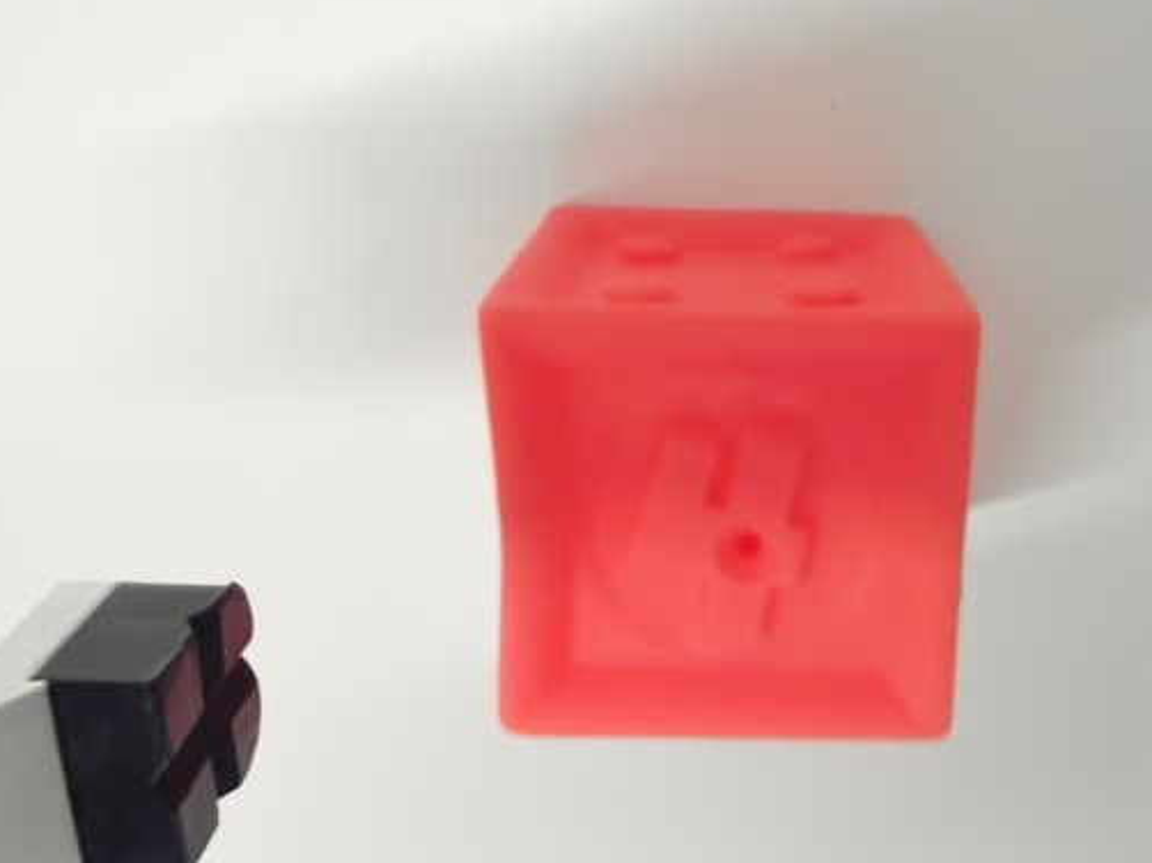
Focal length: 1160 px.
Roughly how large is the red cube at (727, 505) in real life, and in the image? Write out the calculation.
Real span ~ 7.2 cm
Edges: (724, 735), (731, 212)
Apparent span = sqrt((731 - 724)**2 + (735 - 212)**2) = 523 px
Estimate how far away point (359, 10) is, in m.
0.163
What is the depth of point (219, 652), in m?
0.102
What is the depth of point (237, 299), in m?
0.176
